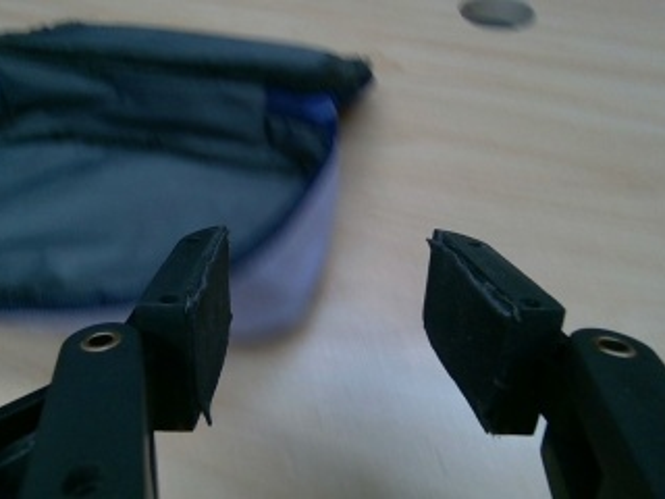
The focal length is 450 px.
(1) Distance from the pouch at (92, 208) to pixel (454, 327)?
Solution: Straight-line distance, pixel (454, 327) to the pouch at (92, 208): 17.7 cm.
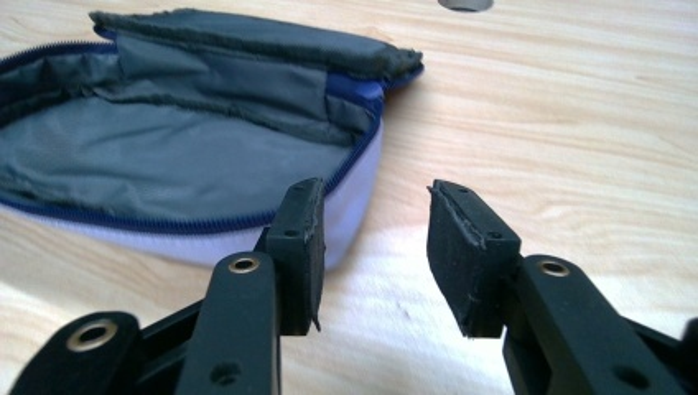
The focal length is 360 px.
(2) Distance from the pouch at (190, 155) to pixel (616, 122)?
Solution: Straight-line distance, pixel (616, 122) to the pouch at (190, 155): 25.1 cm.
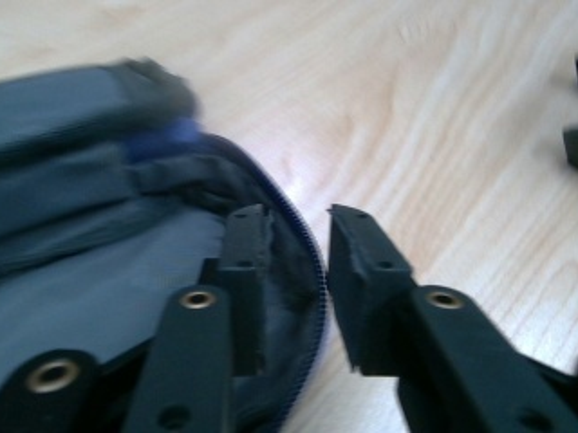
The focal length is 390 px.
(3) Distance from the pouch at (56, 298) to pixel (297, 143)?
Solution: Straight-line distance, pixel (297, 143) to the pouch at (56, 298): 13.2 cm.
